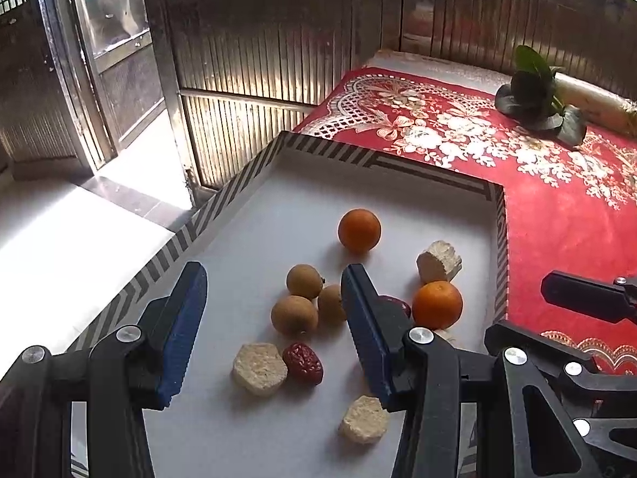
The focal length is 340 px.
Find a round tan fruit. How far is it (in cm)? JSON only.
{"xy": [305, 282], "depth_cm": 21.2}
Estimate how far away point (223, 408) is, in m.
0.165
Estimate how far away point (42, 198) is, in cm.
164.7
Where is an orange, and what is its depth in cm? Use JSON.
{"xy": [438, 304], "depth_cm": 17.9}
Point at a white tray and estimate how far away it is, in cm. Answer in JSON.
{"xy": [244, 469], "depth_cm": 13.5}
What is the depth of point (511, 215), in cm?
26.8
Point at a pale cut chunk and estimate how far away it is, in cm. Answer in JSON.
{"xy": [260, 370], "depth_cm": 16.9}
